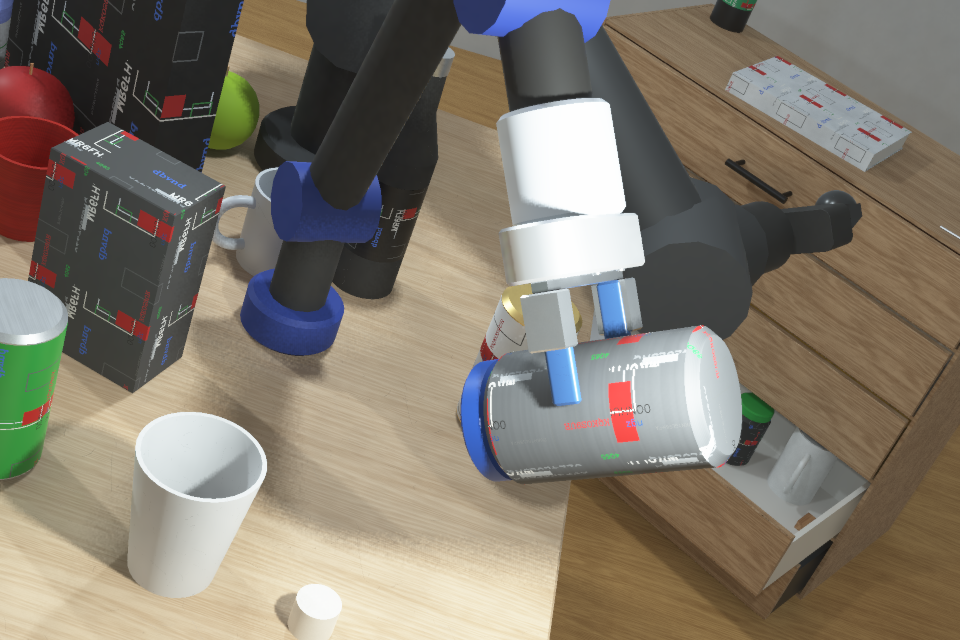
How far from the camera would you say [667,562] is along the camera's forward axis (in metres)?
2.12

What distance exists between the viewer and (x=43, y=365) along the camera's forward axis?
861 mm

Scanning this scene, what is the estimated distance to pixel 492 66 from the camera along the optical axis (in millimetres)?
3445

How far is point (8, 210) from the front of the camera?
43.31 inches

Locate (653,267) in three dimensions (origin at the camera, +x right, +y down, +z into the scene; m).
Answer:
(0.139, -0.042, 1.107)

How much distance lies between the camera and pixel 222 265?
1.19m

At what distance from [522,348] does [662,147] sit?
0.23m

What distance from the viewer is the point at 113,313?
990 mm

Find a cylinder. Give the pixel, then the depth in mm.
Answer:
(314,613), 869 mm

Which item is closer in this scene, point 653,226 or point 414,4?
point 414,4

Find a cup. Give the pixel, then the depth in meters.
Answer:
[23, 179], 1.078 meters

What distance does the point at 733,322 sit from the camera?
1.13 metres

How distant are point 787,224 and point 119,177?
593 millimetres

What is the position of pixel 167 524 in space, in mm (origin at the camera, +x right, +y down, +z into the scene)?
(-187, 122, 828)

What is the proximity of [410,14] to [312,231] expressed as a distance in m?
0.21

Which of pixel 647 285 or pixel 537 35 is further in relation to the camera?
pixel 647 285

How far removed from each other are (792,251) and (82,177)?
24.73 inches

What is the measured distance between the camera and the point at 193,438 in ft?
2.88

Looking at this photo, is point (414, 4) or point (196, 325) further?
point (196, 325)
